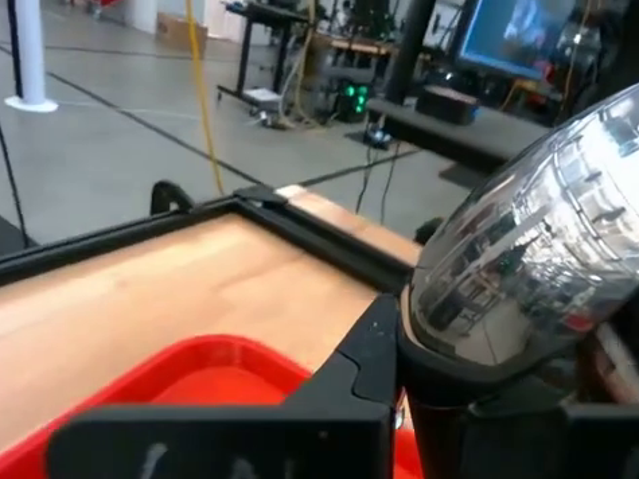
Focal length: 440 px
Assess if the spoon located at x=579, y=213 is at a larger distance from the camera than pixel x=151, y=62. Answer: no
Compare the depth of pixel x=58, y=398 and pixel x=363, y=88. Which is farther? Use a full sentence. Answer: For pixel x=58, y=398 versus pixel x=363, y=88, the deeper object is pixel x=363, y=88.
Camera-wise, pixel x=228, y=156 or pixel x=283, y=338, which is closer? Use a full sentence. Answer: For pixel x=228, y=156 versus pixel x=283, y=338, closer to the camera is pixel x=283, y=338.
So which is further, pixel x=312, y=174 or pixel x=354, y=41? Use a full sentence. Answer: Of the pair pixel x=312, y=174 and pixel x=354, y=41, the one farther out is pixel x=354, y=41.
Estimate the real-world distance between the spoon located at x=579, y=213 and pixel x=151, y=62. In m, please. Use a full sentence. Answer: Going straight from the spoon located at x=579, y=213 to pixel x=151, y=62 covers 6.09 metres.
